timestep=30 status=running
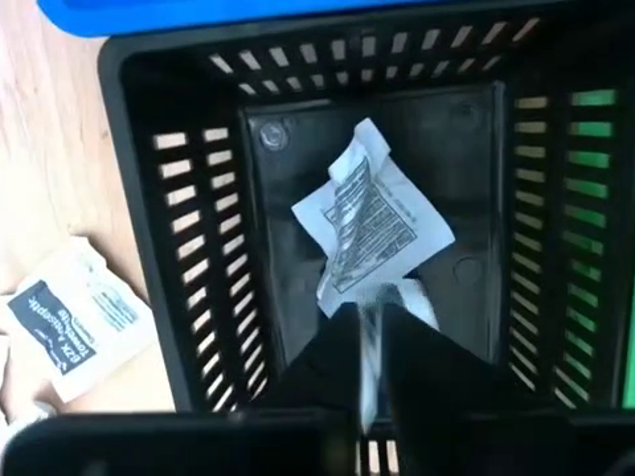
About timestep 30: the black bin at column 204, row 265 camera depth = 5 in
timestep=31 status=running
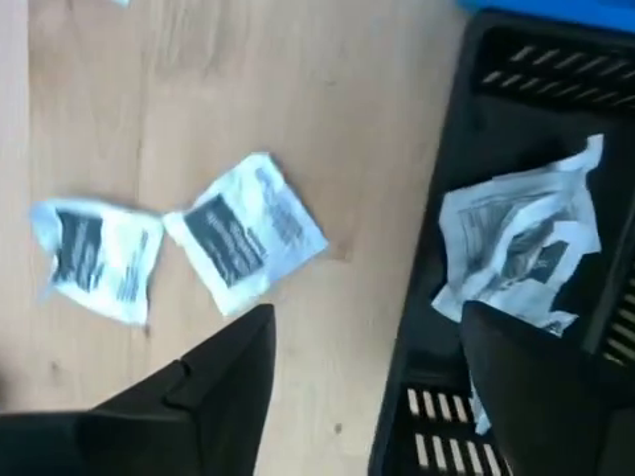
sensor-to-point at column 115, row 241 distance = 7 in
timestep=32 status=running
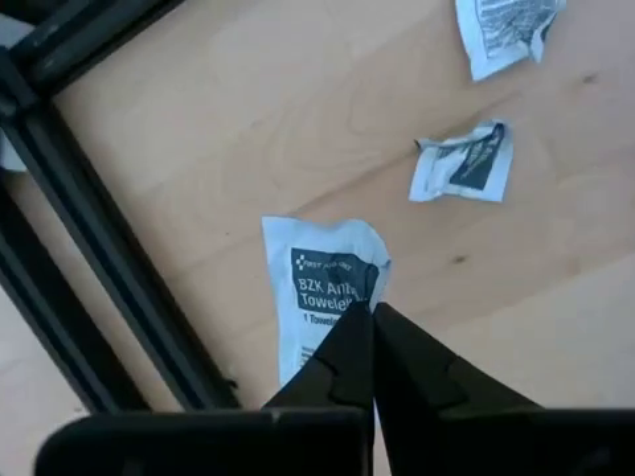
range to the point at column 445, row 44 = 8 in
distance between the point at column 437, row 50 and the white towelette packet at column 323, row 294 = 5 in
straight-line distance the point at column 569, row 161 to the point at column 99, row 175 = 9 in
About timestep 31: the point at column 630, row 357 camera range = 7 in
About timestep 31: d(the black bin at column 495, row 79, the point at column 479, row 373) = 4 in
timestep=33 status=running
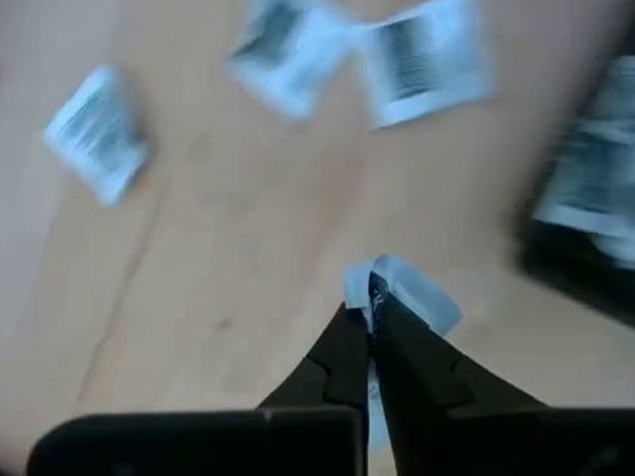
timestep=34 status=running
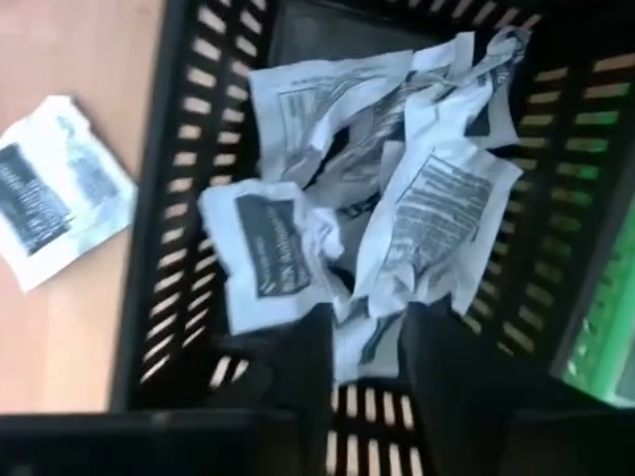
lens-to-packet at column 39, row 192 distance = 6 in
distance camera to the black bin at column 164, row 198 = 4 in
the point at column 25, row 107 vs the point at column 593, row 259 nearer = the point at column 593, row 259
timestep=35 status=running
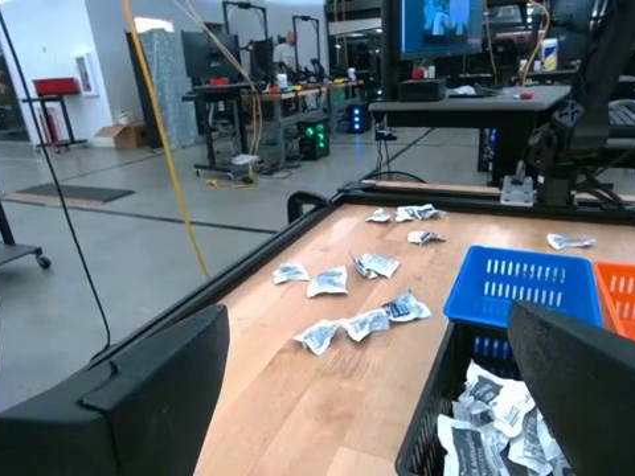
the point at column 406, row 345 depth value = 15 in
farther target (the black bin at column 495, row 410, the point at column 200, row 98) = the point at column 200, row 98
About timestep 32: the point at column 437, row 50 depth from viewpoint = 8 in
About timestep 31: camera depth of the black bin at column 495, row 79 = 6 in
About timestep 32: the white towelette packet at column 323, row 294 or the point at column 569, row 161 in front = the white towelette packet at column 323, row 294
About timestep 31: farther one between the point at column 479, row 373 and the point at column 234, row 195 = the point at column 234, row 195
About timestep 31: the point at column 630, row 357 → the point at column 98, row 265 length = 9 in
